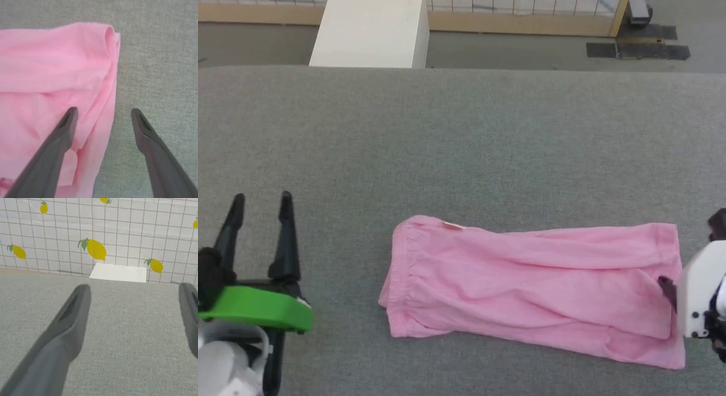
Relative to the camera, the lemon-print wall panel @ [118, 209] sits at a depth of 32.4 in.
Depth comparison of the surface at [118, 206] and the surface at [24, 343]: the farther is the surface at [118, 206].
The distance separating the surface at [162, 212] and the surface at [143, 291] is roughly 20.2 in.
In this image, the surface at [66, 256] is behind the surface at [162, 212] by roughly 7.3 in.
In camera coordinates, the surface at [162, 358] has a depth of 11.0 in.
